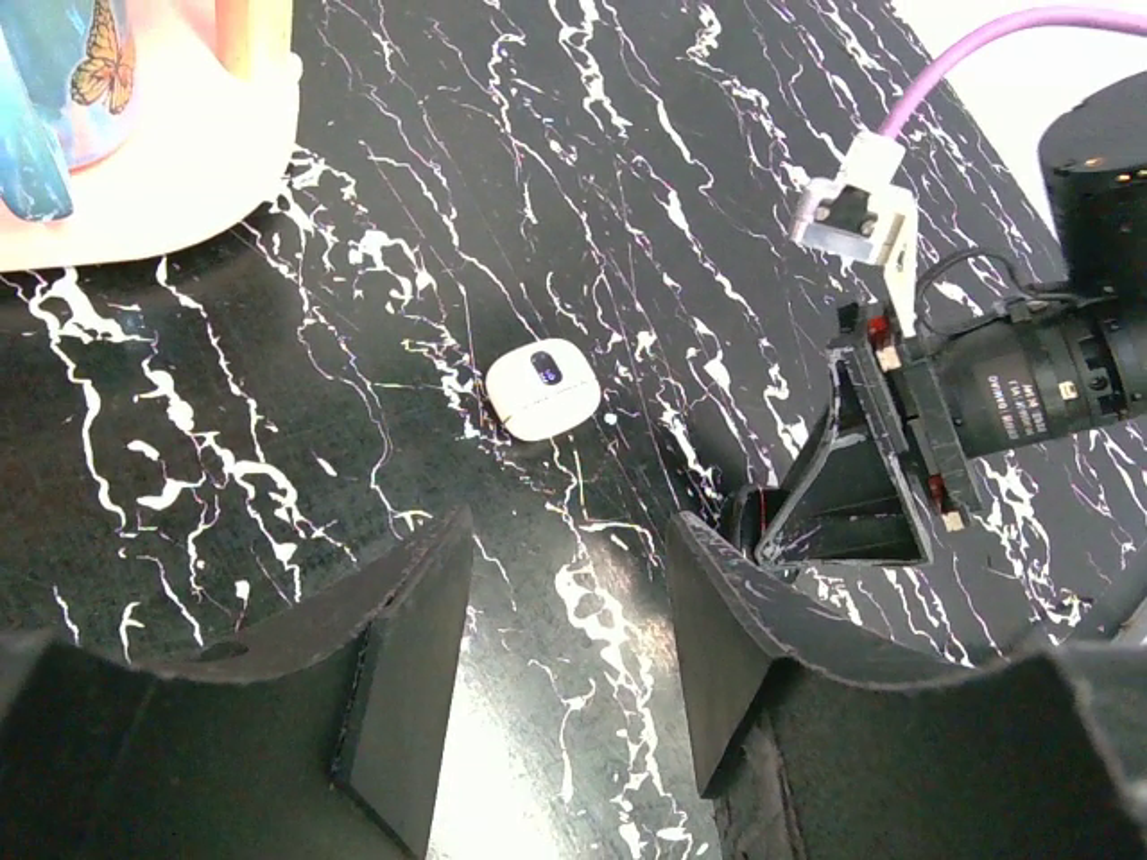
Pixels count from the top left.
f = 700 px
For the charging case seen at (x=543, y=389), the width is 2.1 inches.
Of the charging case seen at (x=543, y=389) and the blue butterfly-patterned mug seen at (x=65, y=49), the camera is closer to the blue butterfly-patterned mug.
